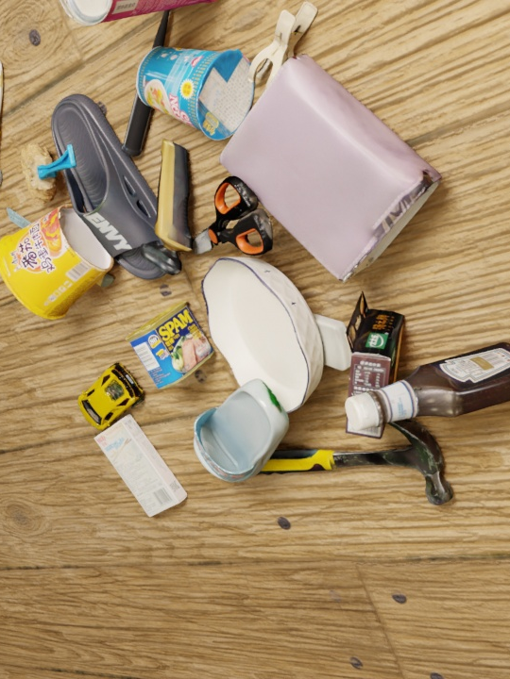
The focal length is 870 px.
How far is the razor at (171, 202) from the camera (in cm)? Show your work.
Opposite edges: (170, 140), (175, 251)
True size across the view ≈ 13.8 cm
Size in the image = √((175 − 170)² + (251 − 140)²) = 111 px
Depth = focal length × true size ÷ size in the image = 870 × 13.8 ÷ 111 = 108.2 cm
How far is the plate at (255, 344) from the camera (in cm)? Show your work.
Opposite edges: (217, 260), (302, 405)
True size across the view ≈ 20.4 cm
Size in the image = √((302 − 217)² + (405 − 260)²) = 168 px
Depth = focal length × true size ÷ size in the image = 870 × 20.4 ÷ 168 = 105.6 cm
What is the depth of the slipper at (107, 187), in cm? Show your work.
Opposite edges: (57, 104), (161, 277)
True size across the view ≈ 26.6 cm
Size in the image = √((161 − 57)² + (277 − 104)²) = 202 px
Depth = focal length × true size ÷ size in the image = 870 × 26.6 ÷ 202 = 114.6 cm
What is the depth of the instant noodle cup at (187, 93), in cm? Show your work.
Opposite edges: (136, 93), (253, 93)
True size across the view ≈ 13.3 cm
Size in the image = 253 − 136 = 117 px
Depth = focal length × true size ÷ size in the image = 870 × 13.3 ÷ 117 = 98.9 cm
